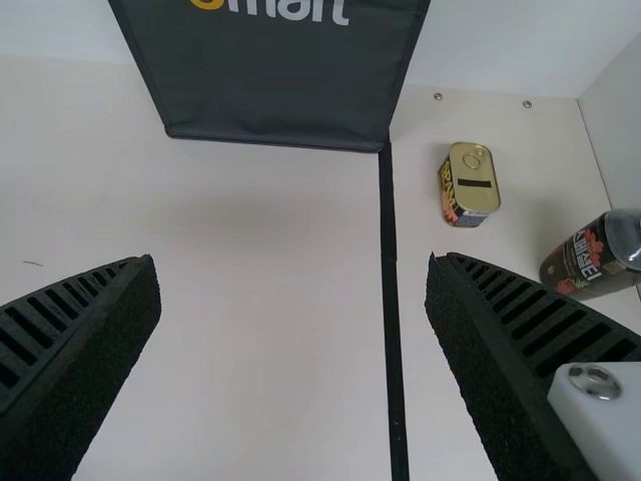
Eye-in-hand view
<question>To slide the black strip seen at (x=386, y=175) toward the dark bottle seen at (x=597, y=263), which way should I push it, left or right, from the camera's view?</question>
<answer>right</answer>
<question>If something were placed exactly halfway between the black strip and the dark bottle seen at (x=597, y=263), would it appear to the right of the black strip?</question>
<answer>yes</answer>
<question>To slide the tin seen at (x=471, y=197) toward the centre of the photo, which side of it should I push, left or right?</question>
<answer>right</answer>
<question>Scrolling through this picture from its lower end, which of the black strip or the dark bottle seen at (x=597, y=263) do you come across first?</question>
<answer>the dark bottle</answer>
